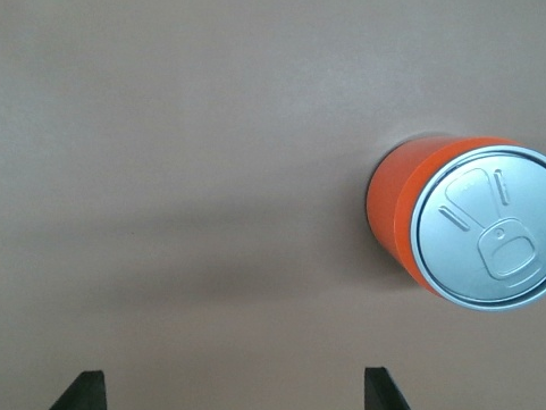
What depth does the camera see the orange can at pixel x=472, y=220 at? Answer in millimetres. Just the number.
437
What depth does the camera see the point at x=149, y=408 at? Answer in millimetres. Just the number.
698
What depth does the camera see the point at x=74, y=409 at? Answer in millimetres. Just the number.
123
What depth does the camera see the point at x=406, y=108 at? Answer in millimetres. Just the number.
610
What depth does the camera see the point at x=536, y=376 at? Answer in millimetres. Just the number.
661
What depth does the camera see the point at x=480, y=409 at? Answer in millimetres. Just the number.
673
